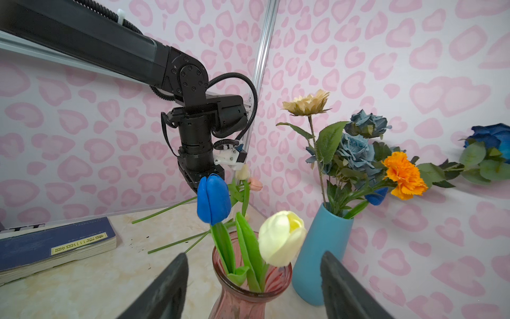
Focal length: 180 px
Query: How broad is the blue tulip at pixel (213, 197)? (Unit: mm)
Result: 29 millimeters
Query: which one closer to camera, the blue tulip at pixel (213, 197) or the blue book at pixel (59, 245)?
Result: the blue tulip
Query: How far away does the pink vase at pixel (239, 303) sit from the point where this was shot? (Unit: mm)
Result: 189 millimeters
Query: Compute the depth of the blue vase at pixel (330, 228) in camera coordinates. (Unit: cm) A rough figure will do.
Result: 38 centimeters
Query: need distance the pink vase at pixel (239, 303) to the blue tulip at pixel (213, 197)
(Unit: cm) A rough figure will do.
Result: 12 centimeters
